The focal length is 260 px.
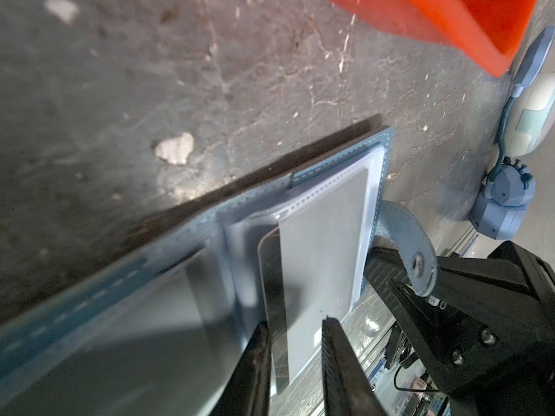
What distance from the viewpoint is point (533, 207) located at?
0.461 meters

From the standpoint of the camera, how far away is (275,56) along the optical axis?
6.6 cm

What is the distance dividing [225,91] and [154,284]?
0.047 m

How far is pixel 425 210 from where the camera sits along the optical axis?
211 mm

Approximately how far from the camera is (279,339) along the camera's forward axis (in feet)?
0.356

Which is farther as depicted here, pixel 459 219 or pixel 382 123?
pixel 459 219

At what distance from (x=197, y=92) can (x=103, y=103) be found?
0.057ft

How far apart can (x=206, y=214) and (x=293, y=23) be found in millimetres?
52

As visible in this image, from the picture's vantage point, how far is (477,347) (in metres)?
0.127

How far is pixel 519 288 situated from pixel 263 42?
0.544 feet

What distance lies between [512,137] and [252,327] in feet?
1.218

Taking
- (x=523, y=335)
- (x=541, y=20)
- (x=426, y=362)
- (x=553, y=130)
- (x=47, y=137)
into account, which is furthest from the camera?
(x=553, y=130)

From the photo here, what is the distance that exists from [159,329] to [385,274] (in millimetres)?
119

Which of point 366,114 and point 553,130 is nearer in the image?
point 366,114

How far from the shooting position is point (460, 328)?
14.1 cm

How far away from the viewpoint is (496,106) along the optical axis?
248mm

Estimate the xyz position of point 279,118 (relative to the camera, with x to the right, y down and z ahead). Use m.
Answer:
(0.001, -0.025, 0.075)

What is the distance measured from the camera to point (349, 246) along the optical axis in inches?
4.89

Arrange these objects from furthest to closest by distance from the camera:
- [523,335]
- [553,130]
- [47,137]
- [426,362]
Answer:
[553,130]
[426,362]
[523,335]
[47,137]

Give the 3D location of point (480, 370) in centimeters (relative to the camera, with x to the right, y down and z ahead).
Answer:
(10.1, 7.5, 12.7)

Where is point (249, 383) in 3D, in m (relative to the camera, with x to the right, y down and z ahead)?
(-0.007, 0.042, 0.072)

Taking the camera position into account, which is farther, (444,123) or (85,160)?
(444,123)

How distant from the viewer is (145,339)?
7.2cm
